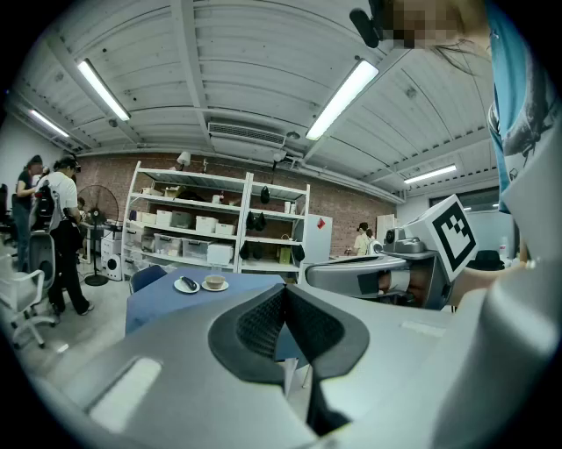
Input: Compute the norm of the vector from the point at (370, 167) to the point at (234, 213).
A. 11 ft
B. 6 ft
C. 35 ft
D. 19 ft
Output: A.
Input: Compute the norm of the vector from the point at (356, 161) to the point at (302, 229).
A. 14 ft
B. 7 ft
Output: B.
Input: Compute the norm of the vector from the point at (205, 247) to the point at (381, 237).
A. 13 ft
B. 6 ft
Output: A.
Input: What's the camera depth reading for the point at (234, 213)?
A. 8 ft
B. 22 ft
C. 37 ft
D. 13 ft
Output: A.
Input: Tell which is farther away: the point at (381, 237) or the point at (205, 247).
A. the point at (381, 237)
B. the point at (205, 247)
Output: A.
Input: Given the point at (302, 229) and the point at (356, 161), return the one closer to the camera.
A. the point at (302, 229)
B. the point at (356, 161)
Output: A.
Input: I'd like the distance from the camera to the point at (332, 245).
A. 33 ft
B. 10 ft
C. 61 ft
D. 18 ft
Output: B.
